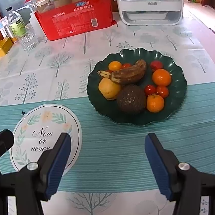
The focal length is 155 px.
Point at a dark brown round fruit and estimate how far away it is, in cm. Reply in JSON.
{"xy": [130, 99], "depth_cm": 30.1}
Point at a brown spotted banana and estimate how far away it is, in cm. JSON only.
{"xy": [129, 74], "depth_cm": 31.9}
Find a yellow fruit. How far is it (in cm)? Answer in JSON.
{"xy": [109, 88], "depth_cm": 33.3}
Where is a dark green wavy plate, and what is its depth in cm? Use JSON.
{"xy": [178, 98], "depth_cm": 31.5}
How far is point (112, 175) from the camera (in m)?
0.27
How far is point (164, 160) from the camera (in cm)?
8.5
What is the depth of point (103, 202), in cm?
23.5
